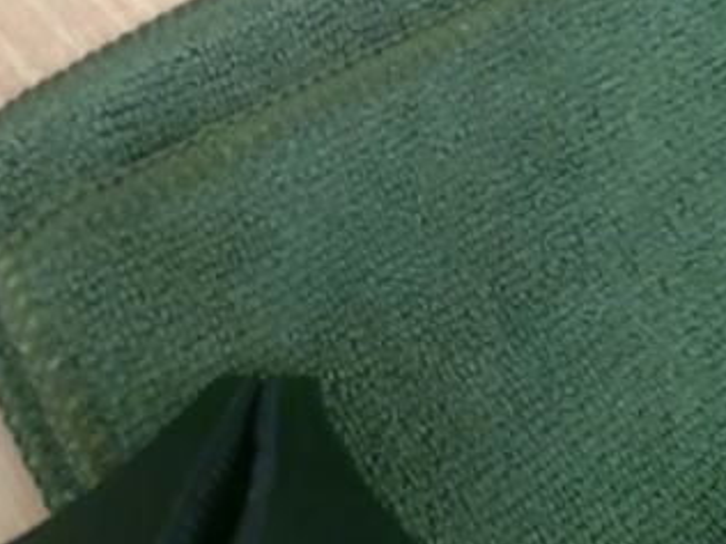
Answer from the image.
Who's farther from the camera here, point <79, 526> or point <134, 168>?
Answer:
It would be point <134, 168>.
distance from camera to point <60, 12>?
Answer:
I'd say 0.131 m.
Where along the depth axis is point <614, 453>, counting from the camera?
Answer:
It's roughly 0.135 m from the lens.
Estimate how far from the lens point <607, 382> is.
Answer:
About 0.137 m from the camera.
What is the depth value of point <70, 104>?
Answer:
Depth: 0.130 m.
